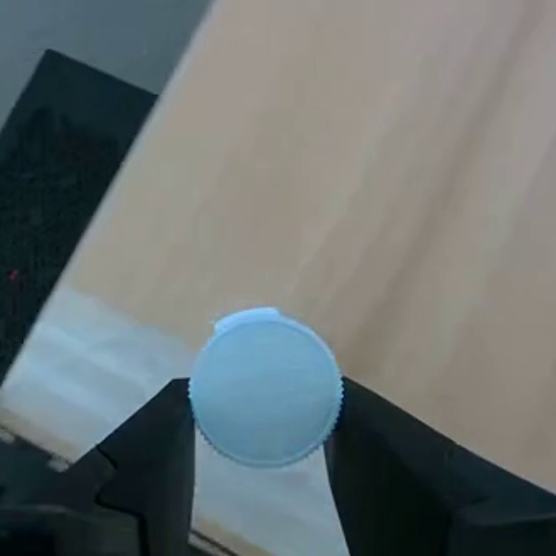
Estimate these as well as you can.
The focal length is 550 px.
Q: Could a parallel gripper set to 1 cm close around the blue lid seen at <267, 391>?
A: no
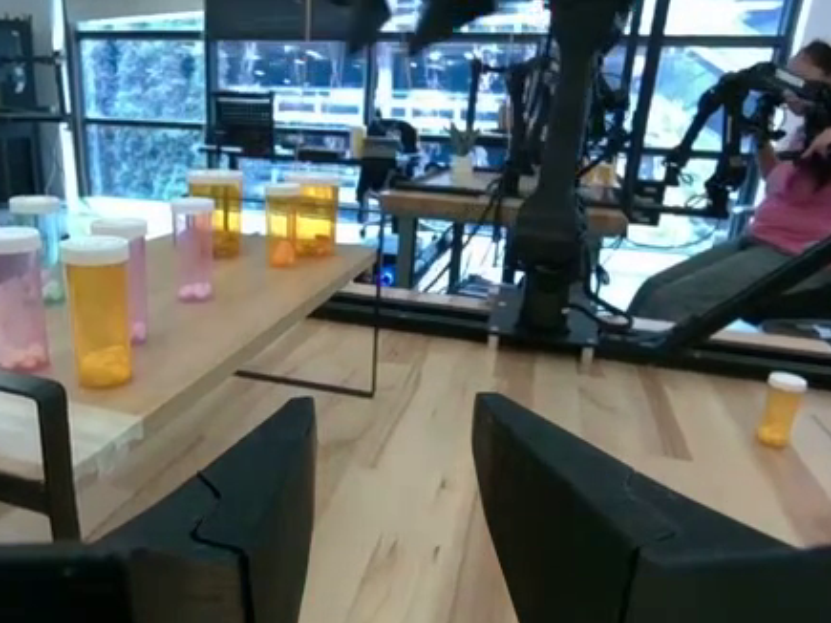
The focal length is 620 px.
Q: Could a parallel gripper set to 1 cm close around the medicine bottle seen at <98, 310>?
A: no
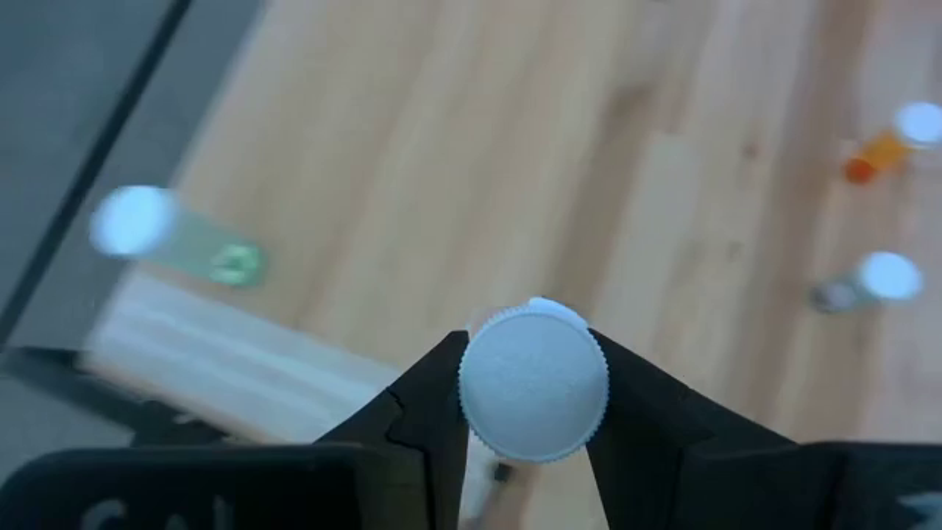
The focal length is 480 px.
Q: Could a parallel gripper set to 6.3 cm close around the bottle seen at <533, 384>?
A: yes
